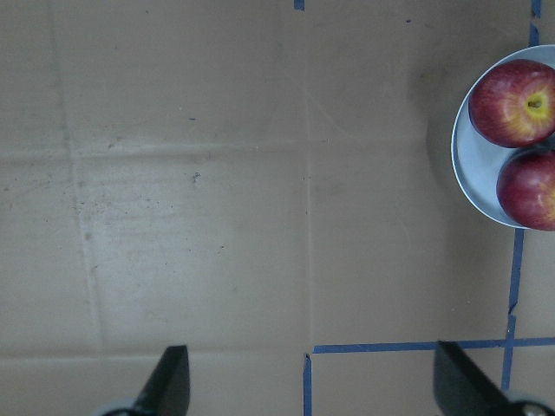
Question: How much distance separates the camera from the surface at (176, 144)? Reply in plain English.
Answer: It's roughly 41.9 centimetres from the lens.

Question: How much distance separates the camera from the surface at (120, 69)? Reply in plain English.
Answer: It's roughly 40.5 centimetres from the lens.

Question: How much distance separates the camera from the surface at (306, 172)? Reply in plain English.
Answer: It's roughly 42.4 centimetres from the lens.

